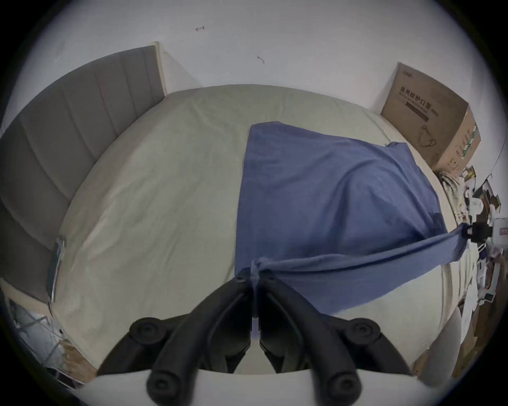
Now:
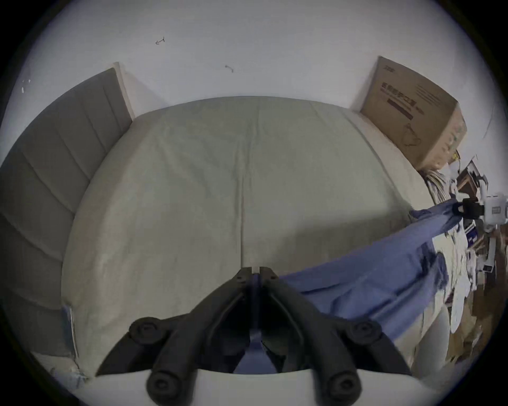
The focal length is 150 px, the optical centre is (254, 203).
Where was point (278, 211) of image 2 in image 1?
[302, 162]
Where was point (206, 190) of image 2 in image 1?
[236, 140]
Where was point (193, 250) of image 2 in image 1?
[216, 182]
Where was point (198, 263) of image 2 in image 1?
[220, 192]
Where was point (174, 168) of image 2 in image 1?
[206, 125]
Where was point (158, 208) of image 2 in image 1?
[187, 151]
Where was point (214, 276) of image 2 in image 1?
[235, 205]
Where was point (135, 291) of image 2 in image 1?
[142, 218]
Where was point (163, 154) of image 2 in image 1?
[196, 117]
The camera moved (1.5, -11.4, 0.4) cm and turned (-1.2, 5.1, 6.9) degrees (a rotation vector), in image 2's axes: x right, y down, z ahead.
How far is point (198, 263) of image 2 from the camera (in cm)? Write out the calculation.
Match in image 1: (220, 192)
Lens distortion: too large to triangulate
Estimated depth ≈ 22.8 cm
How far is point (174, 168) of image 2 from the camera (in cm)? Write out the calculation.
Match in image 1: (206, 125)
Lens distortion: too large to triangulate
Estimated depth ≈ 34.6 cm
